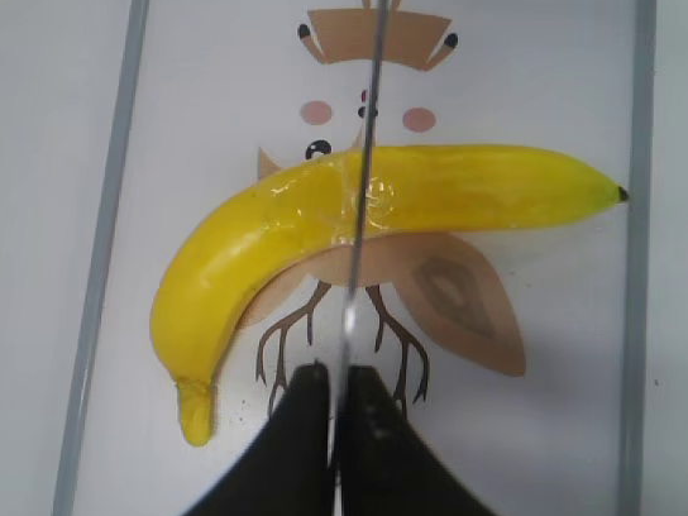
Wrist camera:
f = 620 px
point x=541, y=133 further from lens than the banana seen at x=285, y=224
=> yes
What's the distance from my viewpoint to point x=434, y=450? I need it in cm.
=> 24 cm
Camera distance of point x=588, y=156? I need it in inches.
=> 10 in
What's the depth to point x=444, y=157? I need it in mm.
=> 225 mm
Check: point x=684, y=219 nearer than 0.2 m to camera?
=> no
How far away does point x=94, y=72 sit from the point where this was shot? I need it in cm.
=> 27 cm
